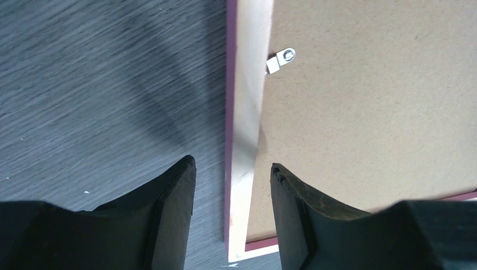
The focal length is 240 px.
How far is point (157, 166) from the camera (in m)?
0.159
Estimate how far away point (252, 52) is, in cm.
12.1
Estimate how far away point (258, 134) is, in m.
0.163
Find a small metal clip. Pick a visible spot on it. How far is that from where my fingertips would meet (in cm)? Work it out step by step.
Where the fingertips would meet: at (233, 165), depth ≈ 14.9 cm
Small metal clip: at (283, 56), depth ≈ 13.2 cm
Forward = object depth − fingertip depth = 13.2 − 14.9 = -1.7 cm
Right of the fingertips ≈ 2.8 cm
Down from the fingertips ≈ -6.1 cm
Total distance = √(forward² + right² + down²) = √((-1.7)² + 2.8² + (-6.1)²) = 6.9 cm
